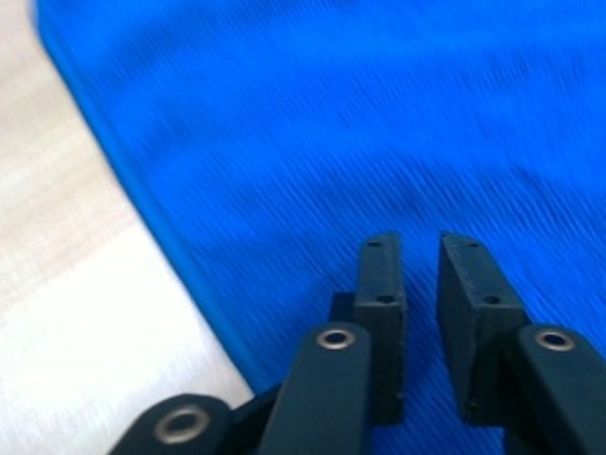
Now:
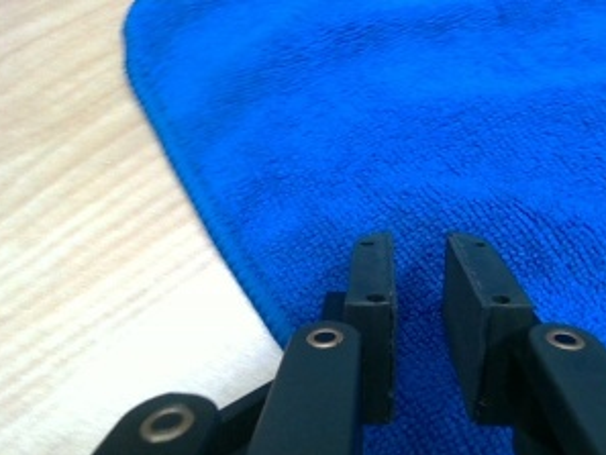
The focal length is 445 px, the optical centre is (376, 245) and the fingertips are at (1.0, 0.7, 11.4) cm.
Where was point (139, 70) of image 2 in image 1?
[47, 24]
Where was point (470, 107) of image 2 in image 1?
[373, 68]
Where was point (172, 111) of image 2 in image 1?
[84, 65]
